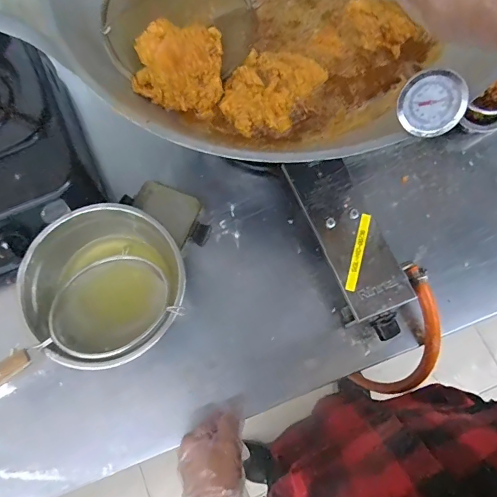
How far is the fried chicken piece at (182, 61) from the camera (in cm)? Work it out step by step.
Edge pixels: (168, 20), (168, 109)
Physical size ≈ 9.5 cm
Size in the image = 109 - 20 = 89 px
Focal length ≈ 410 px
Depth = focal length · physical size / size in the image = 410 · 9.5 / 89 = 43.8 cm
